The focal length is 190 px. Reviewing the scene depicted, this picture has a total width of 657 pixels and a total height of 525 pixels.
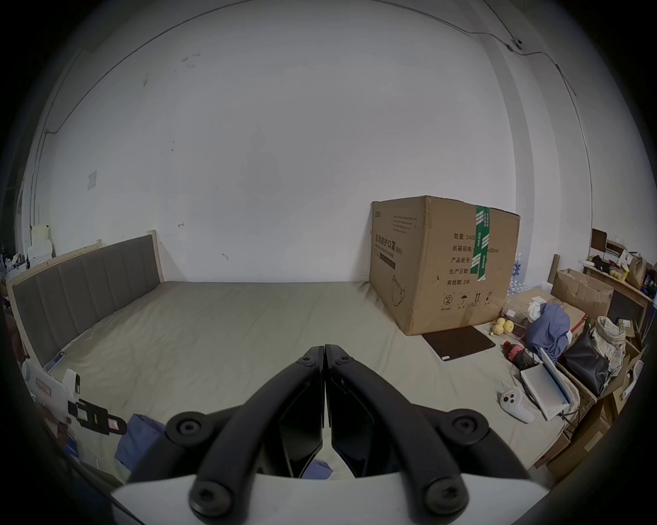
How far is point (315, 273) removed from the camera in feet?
3.96

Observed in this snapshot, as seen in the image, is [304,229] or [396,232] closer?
[396,232]

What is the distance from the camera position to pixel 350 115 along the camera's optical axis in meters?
0.95

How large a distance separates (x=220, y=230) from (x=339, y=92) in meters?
1.16

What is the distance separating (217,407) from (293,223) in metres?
0.98

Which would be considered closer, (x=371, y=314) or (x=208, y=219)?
(x=371, y=314)

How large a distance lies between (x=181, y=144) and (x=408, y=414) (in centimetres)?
159.1

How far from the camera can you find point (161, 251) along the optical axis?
3.545ft

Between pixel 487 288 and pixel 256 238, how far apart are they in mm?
1228

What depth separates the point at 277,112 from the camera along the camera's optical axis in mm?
925

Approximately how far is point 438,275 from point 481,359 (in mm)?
340

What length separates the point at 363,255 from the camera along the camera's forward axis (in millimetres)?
1197

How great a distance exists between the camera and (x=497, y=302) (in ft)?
2.14

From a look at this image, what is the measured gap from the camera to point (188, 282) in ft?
3.66

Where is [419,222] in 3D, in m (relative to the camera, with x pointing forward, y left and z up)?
(0.584, -0.298, 0.132)

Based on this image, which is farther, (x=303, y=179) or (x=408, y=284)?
(x=303, y=179)

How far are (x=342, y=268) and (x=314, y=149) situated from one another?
2.435 feet

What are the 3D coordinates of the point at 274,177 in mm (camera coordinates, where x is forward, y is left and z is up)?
(1038, 314, 502)

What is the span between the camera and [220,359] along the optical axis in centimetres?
50.0

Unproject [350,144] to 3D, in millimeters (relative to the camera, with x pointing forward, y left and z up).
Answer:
(1009, -127, 704)

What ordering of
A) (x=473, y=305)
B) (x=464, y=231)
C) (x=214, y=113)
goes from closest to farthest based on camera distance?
(x=464, y=231) < (x=473, y=305) < (x=214, y=113)

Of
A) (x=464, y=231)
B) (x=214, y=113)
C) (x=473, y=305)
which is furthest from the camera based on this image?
(x=214, y=113)

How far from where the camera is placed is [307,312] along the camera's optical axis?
0.83 m
